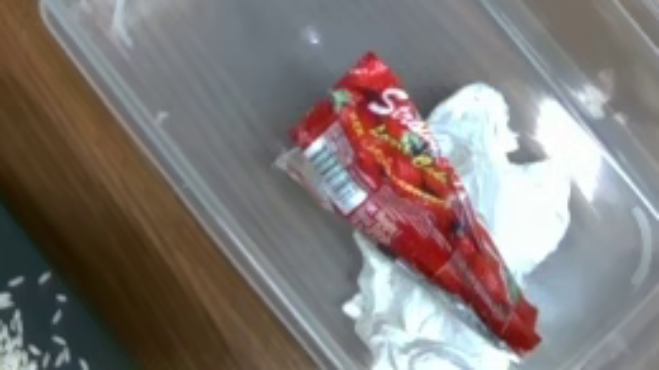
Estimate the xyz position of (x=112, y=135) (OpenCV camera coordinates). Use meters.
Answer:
(-0.102, -0.024, 0.398)

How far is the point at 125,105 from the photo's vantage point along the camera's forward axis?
304 mm

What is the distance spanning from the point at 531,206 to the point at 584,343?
7.8 centimetres

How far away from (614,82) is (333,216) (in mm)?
149

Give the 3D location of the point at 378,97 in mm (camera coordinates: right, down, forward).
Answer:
(20, -35, 332)

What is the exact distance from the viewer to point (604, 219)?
16.07 inches

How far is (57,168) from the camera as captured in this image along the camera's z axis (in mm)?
394

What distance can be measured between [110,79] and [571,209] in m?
0.232

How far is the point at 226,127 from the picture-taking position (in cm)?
40.0

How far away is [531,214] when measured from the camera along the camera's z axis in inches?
14.89

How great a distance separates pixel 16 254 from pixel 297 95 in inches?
5.82

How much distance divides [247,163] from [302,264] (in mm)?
55

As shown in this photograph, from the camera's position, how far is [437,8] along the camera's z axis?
0.415m

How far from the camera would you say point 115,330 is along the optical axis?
15.21 inches

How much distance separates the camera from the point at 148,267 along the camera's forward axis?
39.1 cm

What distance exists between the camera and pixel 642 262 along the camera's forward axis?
16.03 inches

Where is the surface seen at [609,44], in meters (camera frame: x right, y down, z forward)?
(0.126, -0.063, 0.360)

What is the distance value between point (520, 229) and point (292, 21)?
151 millimetres
